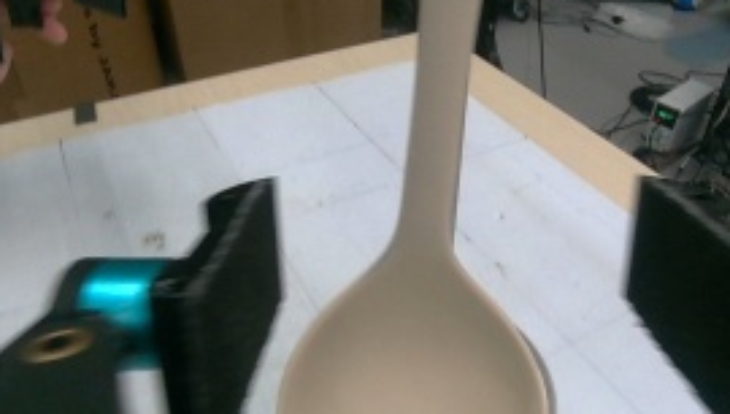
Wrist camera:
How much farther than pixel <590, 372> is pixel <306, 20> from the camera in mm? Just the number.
1635

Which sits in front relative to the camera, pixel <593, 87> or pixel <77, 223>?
pixel <77, 223>

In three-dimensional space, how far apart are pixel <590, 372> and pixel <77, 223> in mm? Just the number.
387

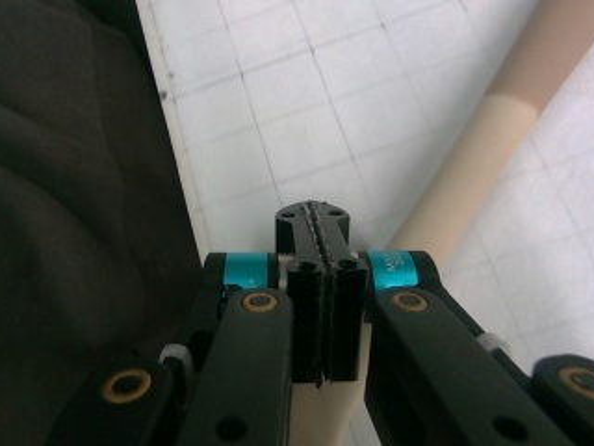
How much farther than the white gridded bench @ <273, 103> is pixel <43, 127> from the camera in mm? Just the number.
42

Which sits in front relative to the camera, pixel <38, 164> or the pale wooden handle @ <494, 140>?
pale wooden handle @ <494, 140>

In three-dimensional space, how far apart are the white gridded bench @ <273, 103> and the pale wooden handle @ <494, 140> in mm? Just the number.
63

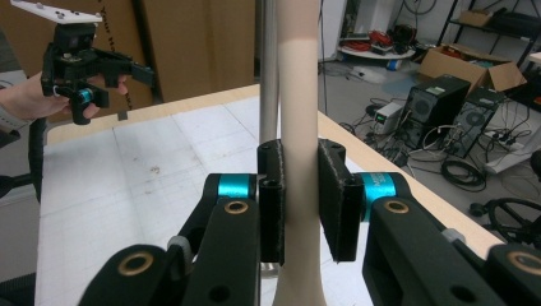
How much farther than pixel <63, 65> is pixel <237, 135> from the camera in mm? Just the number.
234

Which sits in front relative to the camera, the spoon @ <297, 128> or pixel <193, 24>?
spoon @ <297, 128>

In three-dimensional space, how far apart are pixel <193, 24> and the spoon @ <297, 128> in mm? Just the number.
1895

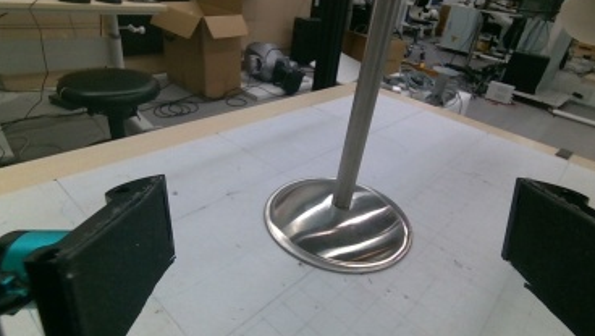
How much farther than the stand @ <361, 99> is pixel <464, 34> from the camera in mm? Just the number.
3541

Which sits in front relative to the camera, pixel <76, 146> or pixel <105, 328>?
pixel <105, 328>

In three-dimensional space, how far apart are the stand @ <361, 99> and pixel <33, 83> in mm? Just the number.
2344

